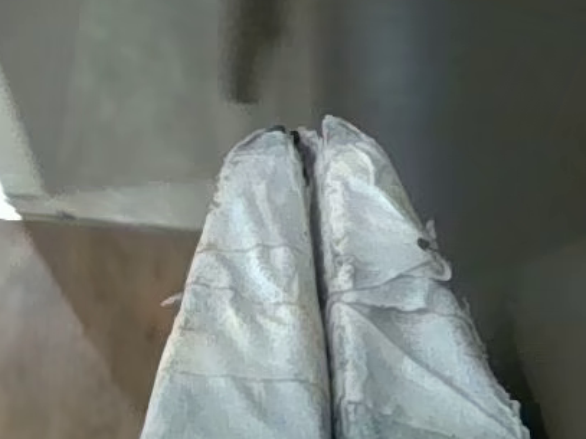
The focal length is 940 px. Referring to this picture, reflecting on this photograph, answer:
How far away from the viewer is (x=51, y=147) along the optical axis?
0.806m

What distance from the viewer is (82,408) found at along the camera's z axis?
2.560ft

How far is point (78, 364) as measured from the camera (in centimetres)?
79.0

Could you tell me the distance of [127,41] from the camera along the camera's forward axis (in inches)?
34.87

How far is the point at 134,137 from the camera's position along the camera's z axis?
33.71 inches

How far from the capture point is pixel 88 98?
0.865 metres

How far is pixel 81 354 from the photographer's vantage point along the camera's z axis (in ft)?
2.602

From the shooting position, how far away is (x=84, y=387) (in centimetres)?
78.5

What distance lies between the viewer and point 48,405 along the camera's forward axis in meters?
0.778
